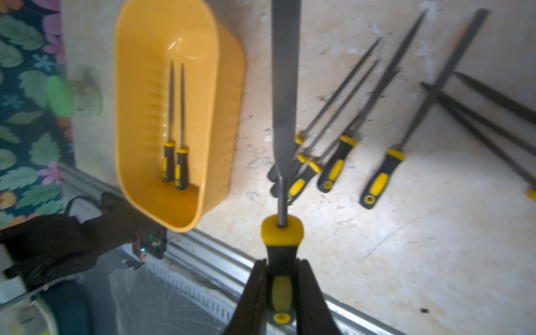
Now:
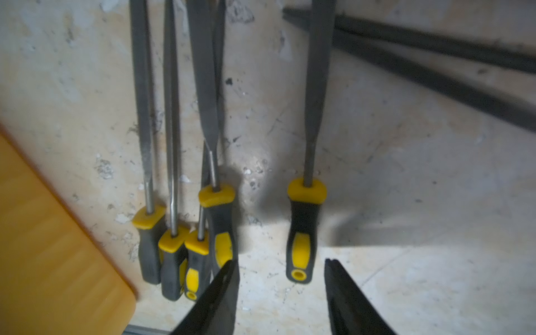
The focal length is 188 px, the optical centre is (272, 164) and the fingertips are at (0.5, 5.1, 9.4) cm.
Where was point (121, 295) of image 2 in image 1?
[225, 184]
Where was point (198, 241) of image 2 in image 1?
[316, 164]
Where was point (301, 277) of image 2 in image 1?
[371, 201]
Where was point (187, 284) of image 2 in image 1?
[290, 189]
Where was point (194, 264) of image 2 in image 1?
[306, 177]
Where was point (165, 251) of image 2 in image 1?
[298, 160]
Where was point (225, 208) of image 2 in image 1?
[350, 148]
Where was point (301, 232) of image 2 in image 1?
[384, 172]
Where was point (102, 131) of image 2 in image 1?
[301, 92]
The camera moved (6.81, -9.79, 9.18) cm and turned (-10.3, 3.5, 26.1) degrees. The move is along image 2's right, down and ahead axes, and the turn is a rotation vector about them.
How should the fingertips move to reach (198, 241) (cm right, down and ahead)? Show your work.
Match in image 1: (316, 164)
Lens distortion: small
Corrected for the turn = (316, 164) rotated by (10.3, -3.5, -26.1) degrees = (293, 114)
Shift in y = 114 - 241 = -127 px
Pixels from centre = 114 - 164 = -50 px
Depth = (focal length × move down - pixels from centre × move ahead) / shift = (188 × (-9.79) - (-50) × 9.18) / (-127) = (-1840.52 - (-459)) / (-127) = -1381.52 / (-127) = 10.9 cm
Right of the camera ≈ -4.3 cm
Down from the camera ≈ 4.2 cm
From the fingertips = (right, down, depth) - fingertips = (-4.3, 4.2, 10.9) - (0.5, 5.1, 9.4) = (-4.8, -0.9, 1.5) cm
If I closed now, would that point be between the fingertips? no
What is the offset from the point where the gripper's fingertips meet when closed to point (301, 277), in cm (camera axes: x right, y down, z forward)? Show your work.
Match in image 1: (371, 201)
Lens distortion: small
Corrected for the turn = (371, 201) rotated by (10.3, -3.5, -26.1) degrees = (356, 124)
Shift in y = 124 - 277 = -153 px
Pixels from centre = 124 - 164 = -40 px
Depth = (focal length × move down - pixels from centre × move ahead) / shift = (188 × (-9.79) - (-40) × 9.18) / (-153) = (-1840.52 - (-367.2)) / (-153) = -1473.32 / (-153) = 9.6 cm
Right of the camera ≈ 1.5 cm
Down from the camera ≈ 5.4 cm
From the fingertips = (right, down, depth) - fingertips = (1.5, 5.4, 9.6) - (0.5, 5.1, 9.4) = (1.0, 0.3, 0.2) cm
If I closed now, would that point be between the fingertips? yes
